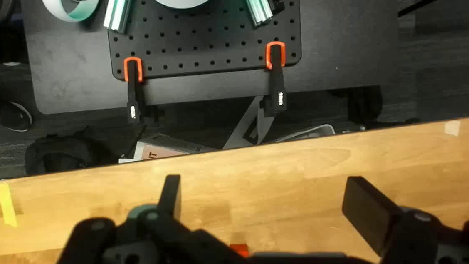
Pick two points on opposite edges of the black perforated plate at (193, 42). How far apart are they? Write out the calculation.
Physical size: about 31.5 cm
Edges: (109, 41), (299, 29)
Apparent size = sqrt((299 - 109)^2 + (41 - 29)^2) = 190 px
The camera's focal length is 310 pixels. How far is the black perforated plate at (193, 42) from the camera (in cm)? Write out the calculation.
Distance from the camera = focal length * physical size / apparent size = 310 * 31.5 / 190 = 51.4 cm
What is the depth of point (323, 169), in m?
0.54
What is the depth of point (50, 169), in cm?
121.1
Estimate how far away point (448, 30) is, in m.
1.25
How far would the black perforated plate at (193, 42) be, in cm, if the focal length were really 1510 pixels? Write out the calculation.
Distance from the camera = focal length * physical size / apparent size = 1510 * 31.5 / 190 = 250.3 cm
